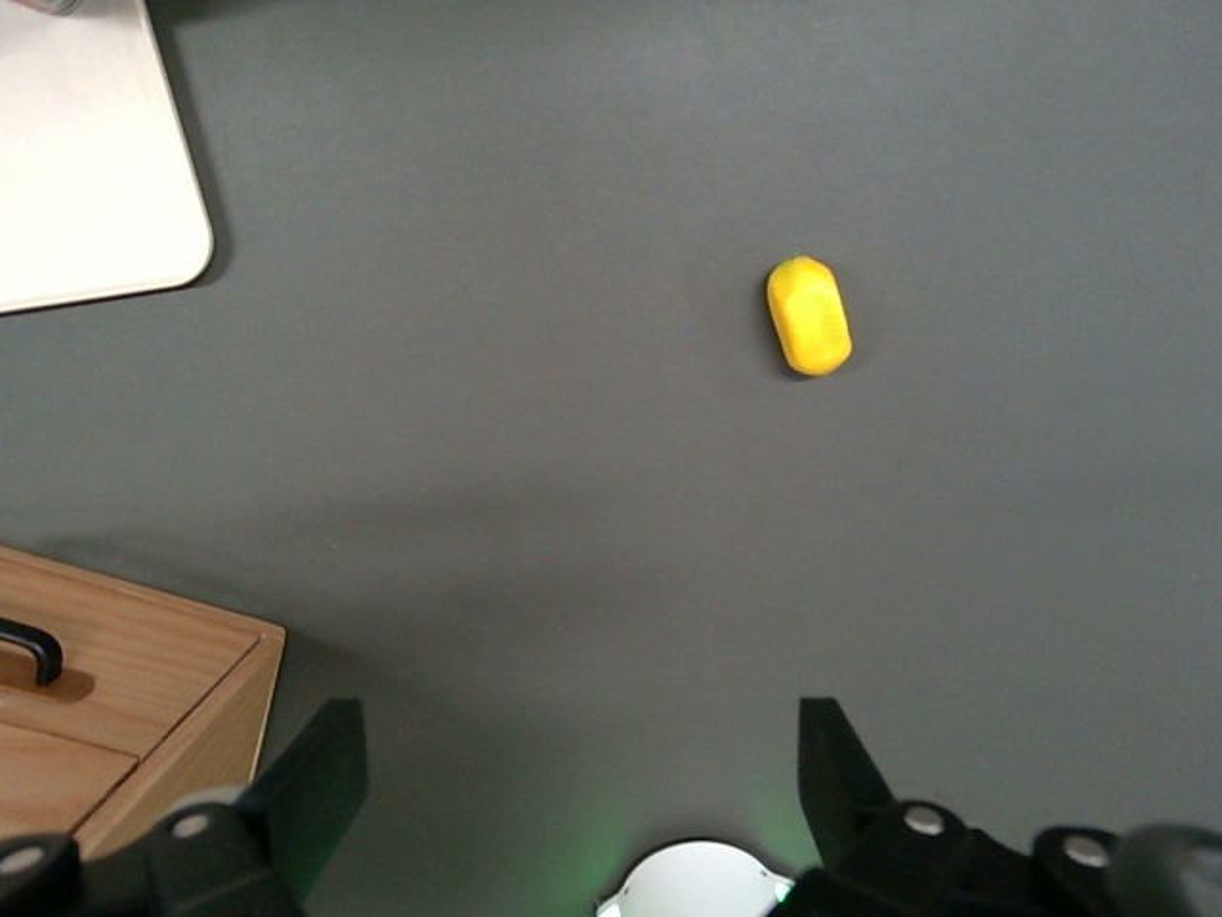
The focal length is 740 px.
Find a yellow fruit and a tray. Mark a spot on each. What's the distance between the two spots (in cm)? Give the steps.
Yellow fruit: pixel (810, 316), depth ≈ 48.4 cm
Tray: pixel (98, 193), depth ≈ 49.5 cm
Offset in the image plane ≈ 48.8 cm
Depth offset = 49.5 − 48.4 = 1.1 cm
Distance = √(offset in the image plane² + depth offset²) = √(48.8² + 1.1²) = 48.8 cm
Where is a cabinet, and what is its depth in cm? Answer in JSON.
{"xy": [136, 707], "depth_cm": 46.7}
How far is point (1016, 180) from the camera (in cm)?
50.4
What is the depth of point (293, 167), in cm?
49.5
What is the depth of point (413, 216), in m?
0.505
